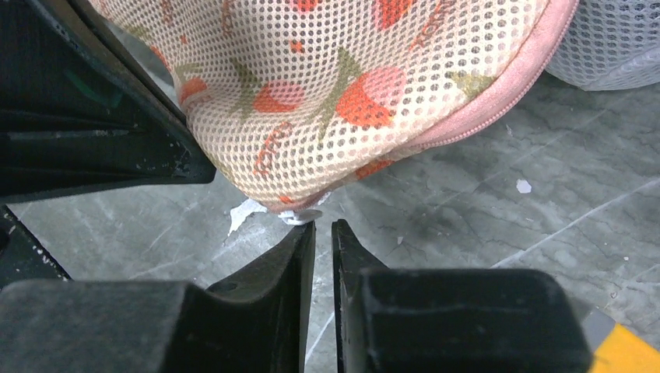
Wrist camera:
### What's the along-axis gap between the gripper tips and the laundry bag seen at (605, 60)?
The laundry bag seen at (605, 60) is 4.6 cm ahead.

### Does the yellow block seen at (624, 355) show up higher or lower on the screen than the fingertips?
In the picture, the yellow block seen at (624, 355) appears lower than the fingertips.

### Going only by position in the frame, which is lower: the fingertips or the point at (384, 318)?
The point at (384, 318) is lower in the frame.

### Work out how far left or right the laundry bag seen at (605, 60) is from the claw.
Approximately 11.6 cm to the right.

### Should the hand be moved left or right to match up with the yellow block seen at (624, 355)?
Right, no doubt.

